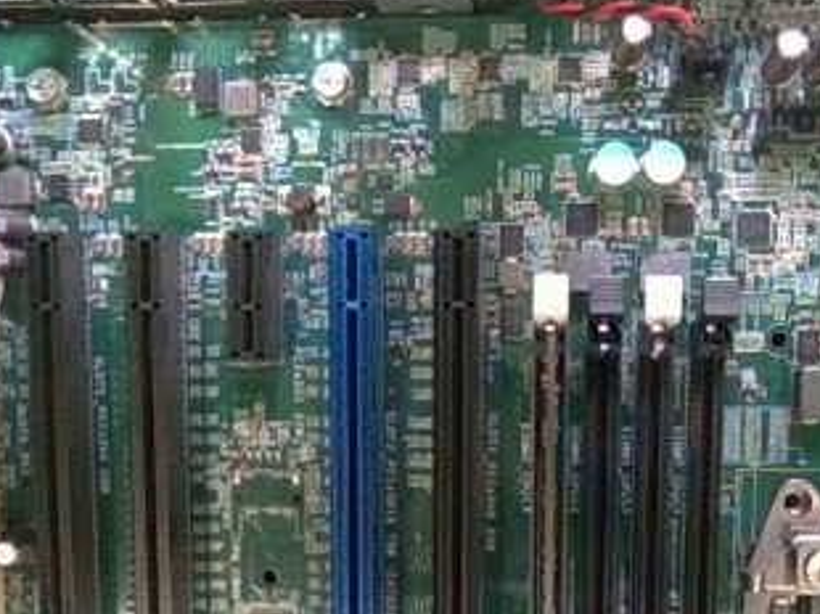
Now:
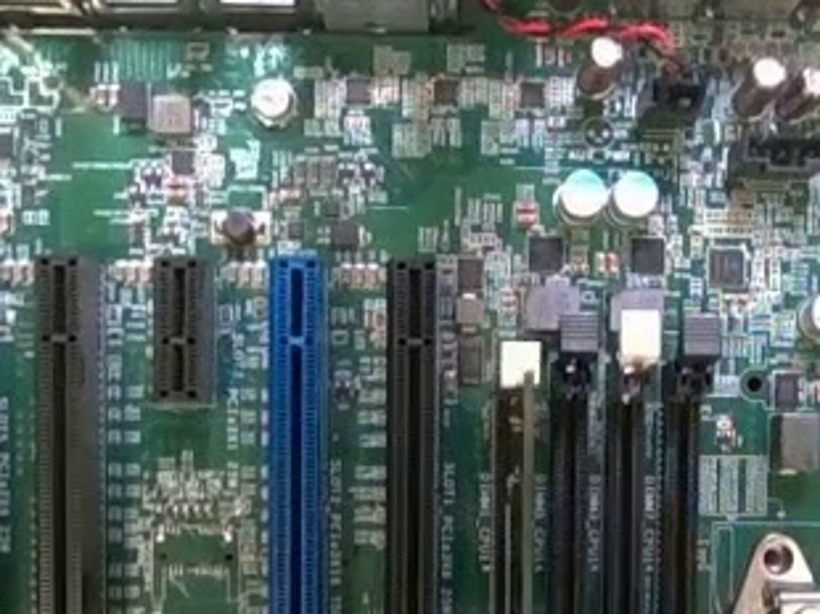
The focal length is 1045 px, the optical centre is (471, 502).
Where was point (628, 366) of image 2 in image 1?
[655, 325]
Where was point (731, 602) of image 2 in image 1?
[753, 542]
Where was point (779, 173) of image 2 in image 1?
[802, 139]
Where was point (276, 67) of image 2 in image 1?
[334, 50]
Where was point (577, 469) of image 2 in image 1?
[610, 420]
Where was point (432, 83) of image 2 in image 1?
[476, 60]
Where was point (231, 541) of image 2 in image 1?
[298, 483]
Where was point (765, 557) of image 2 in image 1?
[786, 501]
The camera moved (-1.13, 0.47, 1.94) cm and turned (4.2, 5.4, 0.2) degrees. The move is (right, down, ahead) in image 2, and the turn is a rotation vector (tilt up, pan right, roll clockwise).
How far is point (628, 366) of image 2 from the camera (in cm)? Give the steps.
Match in image 1: (655, 325)
Lens distortion: small
With the camera's turn undone = (655, 325) rotated by (-4.2, -5.4, -0.2) degrees = (553, 404)
Disparity in x = 553 − 628 = -75 px
Pixels from centre = 553 − 471 = 82 px
Depth = (focal length × move right − pixels from centre × move ahead) ÷ disparity = (1045 × (-1.13) − 82 × 1.94) ÷ (-75) = (-1180.85 − 159.08) ÷ (-75) = -1339.93 ÷ (-75) = 17.9 cm
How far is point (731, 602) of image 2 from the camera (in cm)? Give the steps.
Match in image 1: (753, 542)
Lens distortion: small
With the camera's turn undone = (753, 542) rotated by (-4.2, -5.4, -0.2) degrees = (651, 617)
Disparity in x = 651 − 731 = -80 px
Pixels from centre = 651 − 471 = 180 px
Depth = (focal length × move right − pixels from centre × move ahead) ÷ disparity = (1045 × (-1.13) − 180 × 1.94) ÷ (-80) = (-1180.85 − 349.2) ÷ (-80) = -1530.05 ÷ (-80) = 19.1 cm
